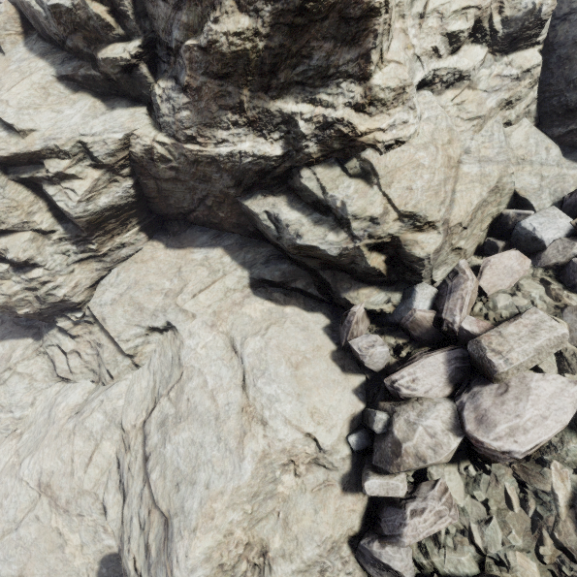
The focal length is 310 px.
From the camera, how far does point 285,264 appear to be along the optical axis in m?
6.35

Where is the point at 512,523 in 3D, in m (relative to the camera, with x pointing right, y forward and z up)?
(2.64, 3.59, -2.78)

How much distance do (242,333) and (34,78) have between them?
5401 millimetres

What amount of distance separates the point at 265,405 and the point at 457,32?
6.13 meters

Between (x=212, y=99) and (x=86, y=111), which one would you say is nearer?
(x=212, y=99)

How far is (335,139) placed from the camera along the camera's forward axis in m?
4.38

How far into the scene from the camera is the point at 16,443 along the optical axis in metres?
7.61

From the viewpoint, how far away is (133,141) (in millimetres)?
5191

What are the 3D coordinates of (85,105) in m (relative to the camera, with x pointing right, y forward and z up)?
(-3.34, 5.19, 3.01)

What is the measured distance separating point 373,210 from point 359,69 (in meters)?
1.72

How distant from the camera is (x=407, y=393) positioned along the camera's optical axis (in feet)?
14.1

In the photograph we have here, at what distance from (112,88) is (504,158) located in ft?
21.0

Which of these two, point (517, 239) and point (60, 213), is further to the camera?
point (60, 213)

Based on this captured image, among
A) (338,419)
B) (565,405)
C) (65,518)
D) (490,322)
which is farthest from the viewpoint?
(65,518)

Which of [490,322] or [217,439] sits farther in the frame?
[217,439]

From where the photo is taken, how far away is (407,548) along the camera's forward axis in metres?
3.99

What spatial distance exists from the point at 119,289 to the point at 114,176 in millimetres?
2464

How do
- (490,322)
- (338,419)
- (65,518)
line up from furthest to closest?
(65,518), (338,419), (490,322)

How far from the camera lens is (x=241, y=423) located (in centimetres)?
488

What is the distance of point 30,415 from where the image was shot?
8001 mm

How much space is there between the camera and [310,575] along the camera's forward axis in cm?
418

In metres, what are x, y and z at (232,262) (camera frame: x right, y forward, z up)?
(-1.17, 6.48, 0.54)

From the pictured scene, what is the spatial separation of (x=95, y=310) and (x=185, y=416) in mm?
3533
